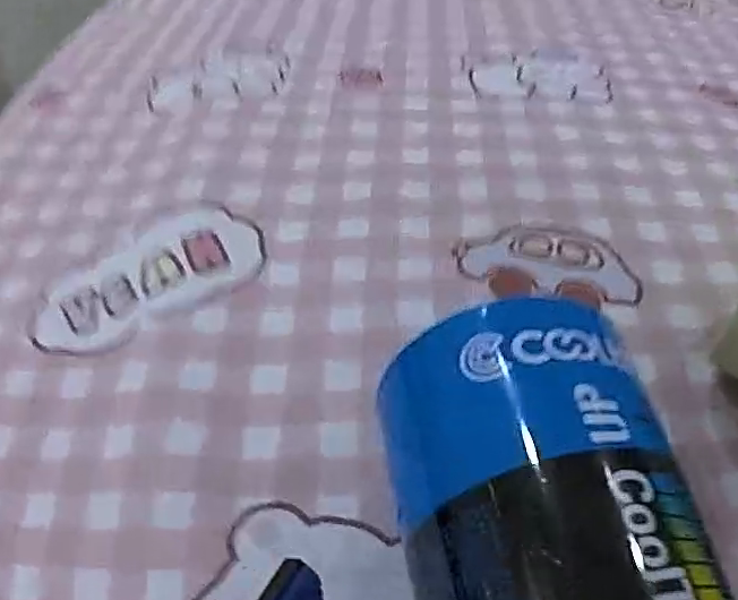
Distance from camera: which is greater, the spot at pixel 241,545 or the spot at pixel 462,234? the spot at pixel 462,234
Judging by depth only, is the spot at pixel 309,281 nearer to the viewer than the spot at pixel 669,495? no
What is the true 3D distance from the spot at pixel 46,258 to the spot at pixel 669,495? roughly 0.259 m
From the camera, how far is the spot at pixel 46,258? roughly 0.279 m
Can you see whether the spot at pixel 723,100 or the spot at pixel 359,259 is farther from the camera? the spot at pixel 723,100
